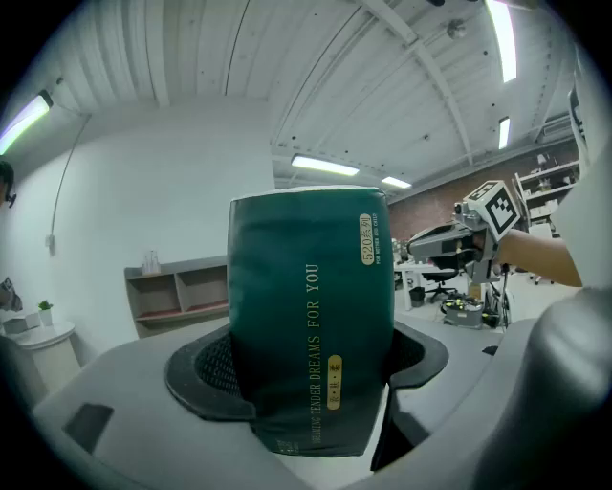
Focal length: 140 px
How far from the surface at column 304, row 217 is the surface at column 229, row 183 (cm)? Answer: Approximately 107.2 centimetres.
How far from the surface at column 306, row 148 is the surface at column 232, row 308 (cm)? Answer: Approximately 258.7 centimetres.
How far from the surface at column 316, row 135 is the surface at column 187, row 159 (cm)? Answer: Approximately 176.1 centimetres.
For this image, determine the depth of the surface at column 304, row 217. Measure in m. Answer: Close to 0.088 metres.
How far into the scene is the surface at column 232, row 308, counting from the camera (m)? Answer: Maybe 0.088 metres.
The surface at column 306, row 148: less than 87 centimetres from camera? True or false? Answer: False
